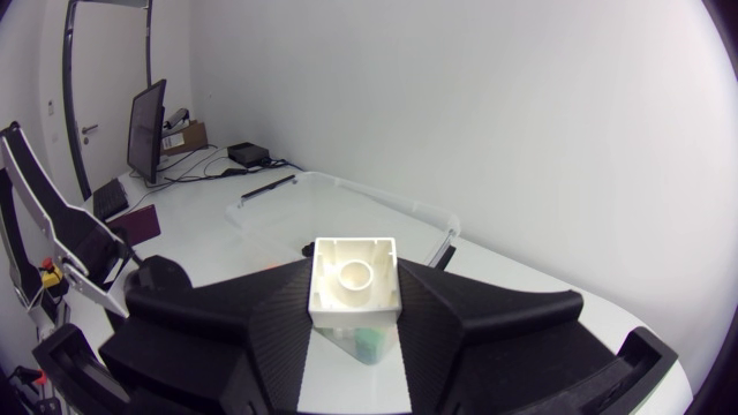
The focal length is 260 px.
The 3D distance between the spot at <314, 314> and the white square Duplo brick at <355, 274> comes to 23 millimetres.
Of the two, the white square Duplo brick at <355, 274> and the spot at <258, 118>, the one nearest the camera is the white square Duplo brick at <355, 274>.
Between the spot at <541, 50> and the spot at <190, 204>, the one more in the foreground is the spot at <541, 50>.
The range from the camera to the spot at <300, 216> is 463 millimetres.
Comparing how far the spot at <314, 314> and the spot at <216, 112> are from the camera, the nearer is the spot at <314, 314>.
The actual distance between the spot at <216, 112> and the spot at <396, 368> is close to 1895 millimetres.
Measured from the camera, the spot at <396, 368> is 298 millimetres away.
